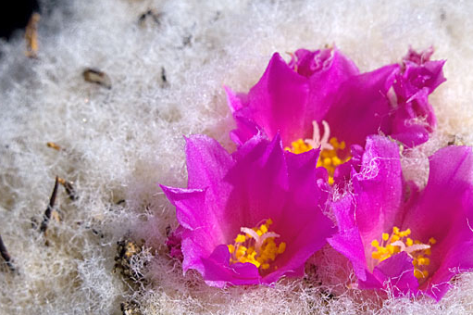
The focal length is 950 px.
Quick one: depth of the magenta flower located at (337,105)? 0.088 metres.
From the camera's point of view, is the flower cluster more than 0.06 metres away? Yes.
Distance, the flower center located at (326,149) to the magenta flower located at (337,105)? 0.004 metres.
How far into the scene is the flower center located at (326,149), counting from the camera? 0.088 metres.
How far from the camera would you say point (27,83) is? 0.100 metres.
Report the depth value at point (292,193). 0.081 metres.
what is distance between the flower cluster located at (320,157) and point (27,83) 0.034 metres.
